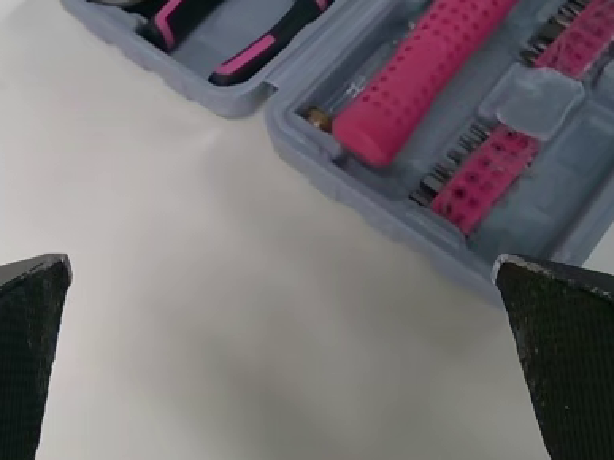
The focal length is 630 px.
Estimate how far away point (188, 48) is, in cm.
26.5
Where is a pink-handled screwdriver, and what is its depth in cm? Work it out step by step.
Location: (376, 124)
Endpoints: (435, 2), (485, 41)
Size in the image = √((485 − 435)² + (41 − 2)²) = 63 px
True size ≈ 2.3 cm
Distance from the camera = focal length × true size / size in the image = 630 × 2.3 / 63 = 23.0 cm
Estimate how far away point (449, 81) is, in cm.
24.8
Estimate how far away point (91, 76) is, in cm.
27.1
